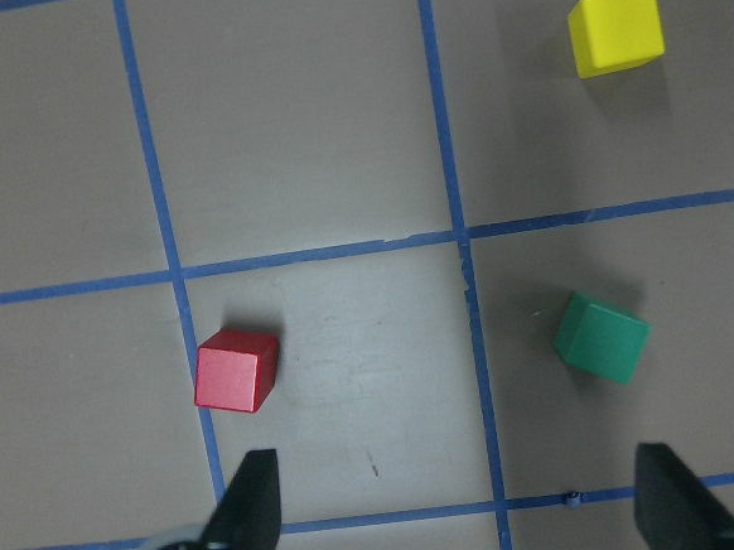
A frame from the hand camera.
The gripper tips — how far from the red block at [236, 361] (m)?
0.319 metres.

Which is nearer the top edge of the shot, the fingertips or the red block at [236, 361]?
The red block at [236, 361].

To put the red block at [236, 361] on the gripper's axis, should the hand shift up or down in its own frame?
Down.

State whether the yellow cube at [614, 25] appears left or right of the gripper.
Right.

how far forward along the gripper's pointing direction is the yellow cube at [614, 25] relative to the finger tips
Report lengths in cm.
26.5 centimetres.

